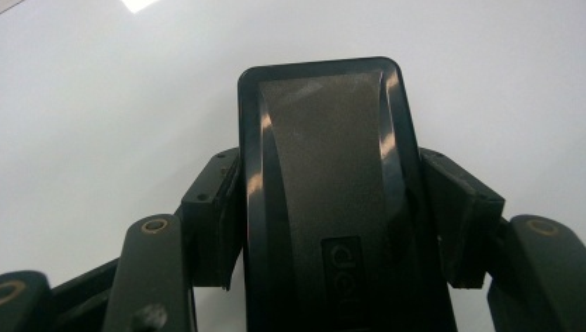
farther from camera (the eraser seen at x=333, y=201 vs point x=111, y=214)	Point x=111, y=214.
point x=402, y=196-point x=54, y=235 closer to camera	Point x=402, y=196.
the eraser seen at x=333, y=201 to point x=402, y=196 dist	0.018 m.
3D dist point x=329, y=159 to point x=326, y=289	0.032 m.
camera depth of point x=326, y=289	0.072 m.
distance from point x=54, y=235 to point x=319, y=121	0.117 m.
